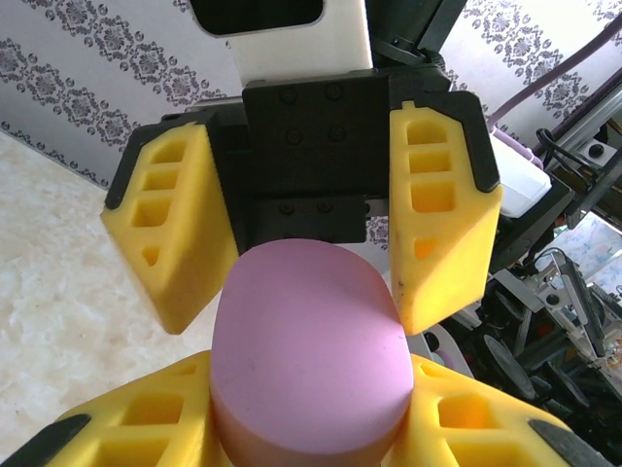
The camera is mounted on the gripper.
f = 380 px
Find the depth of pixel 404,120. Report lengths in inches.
4.4in.
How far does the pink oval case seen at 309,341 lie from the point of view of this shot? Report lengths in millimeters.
75mm.
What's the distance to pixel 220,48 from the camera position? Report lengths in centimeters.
61.4cm.
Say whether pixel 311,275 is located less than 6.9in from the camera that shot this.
Yes.
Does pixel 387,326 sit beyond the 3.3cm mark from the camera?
Yes.
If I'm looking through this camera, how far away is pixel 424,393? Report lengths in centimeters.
7.5cm.
